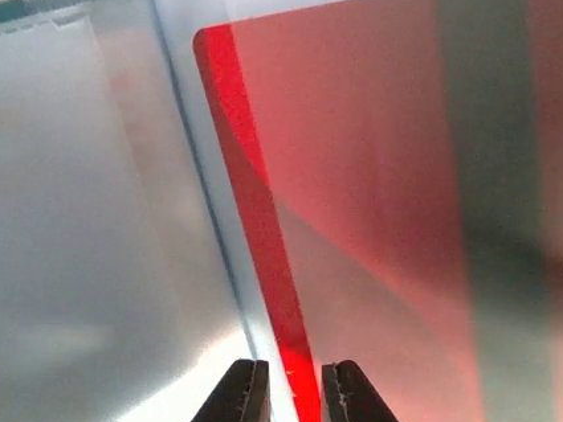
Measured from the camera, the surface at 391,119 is 8.1 cm away.
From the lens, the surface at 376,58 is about 7.8 cm away.
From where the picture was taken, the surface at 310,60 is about 8.3 cm away.
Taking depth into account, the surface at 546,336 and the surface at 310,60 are 5.5 cm apart.
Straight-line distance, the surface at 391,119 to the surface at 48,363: 6.4 cm.
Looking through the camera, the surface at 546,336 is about 8.8 cm away.
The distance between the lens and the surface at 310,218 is 9.5 cm.
